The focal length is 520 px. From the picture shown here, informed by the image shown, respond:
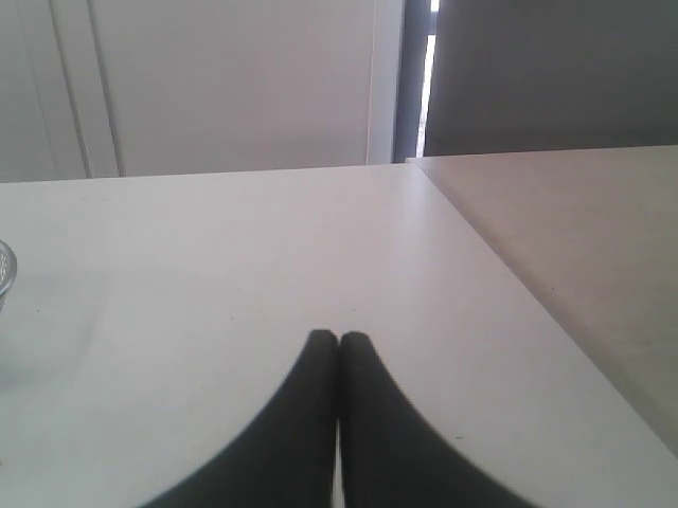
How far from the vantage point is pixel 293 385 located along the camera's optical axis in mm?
91

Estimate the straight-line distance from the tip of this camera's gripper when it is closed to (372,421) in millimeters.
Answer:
43

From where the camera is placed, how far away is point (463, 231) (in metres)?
0.57

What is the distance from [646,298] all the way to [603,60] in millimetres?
729

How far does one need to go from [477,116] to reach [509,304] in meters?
0.69

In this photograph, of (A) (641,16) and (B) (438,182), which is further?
(A) (641,16)

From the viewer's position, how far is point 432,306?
448 millimetres

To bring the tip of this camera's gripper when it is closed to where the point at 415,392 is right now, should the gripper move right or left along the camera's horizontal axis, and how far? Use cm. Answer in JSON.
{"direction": "right", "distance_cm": 5.2}

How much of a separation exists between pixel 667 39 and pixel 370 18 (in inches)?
23.63

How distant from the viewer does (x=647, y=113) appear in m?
1.12

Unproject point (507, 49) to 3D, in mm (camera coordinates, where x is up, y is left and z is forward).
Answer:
(348, -323, 1001)

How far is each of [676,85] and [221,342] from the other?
3.699 feet

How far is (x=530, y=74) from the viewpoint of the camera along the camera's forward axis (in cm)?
103.3

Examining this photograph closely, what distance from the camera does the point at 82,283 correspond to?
0.47 m

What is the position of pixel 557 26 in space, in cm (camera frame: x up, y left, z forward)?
(38.7, -41.5, 99.5)

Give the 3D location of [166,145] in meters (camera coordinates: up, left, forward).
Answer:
(0.165, 0.326, 1.000)

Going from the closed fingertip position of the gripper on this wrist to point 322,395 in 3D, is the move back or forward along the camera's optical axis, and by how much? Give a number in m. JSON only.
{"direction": "back", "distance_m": 0.032}

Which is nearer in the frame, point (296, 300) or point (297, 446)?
point (297, 446)

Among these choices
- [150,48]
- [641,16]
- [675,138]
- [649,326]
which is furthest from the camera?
[675,138]

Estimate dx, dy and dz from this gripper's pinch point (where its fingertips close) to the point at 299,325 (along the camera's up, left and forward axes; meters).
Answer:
(-0.042, 0.033, 0.303)

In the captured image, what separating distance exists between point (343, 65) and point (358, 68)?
3.1cm

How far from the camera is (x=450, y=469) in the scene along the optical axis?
0.06 metres

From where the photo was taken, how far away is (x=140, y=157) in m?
1.00

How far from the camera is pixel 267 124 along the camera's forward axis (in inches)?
40.22

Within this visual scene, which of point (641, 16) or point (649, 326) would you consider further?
point (641, 16)

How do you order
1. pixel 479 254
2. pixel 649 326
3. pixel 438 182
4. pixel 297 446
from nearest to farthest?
pixel 297 446
pixel 649 326
pixel 479 254
pixel 438 182

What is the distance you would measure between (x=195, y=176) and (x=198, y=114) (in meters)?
0.33
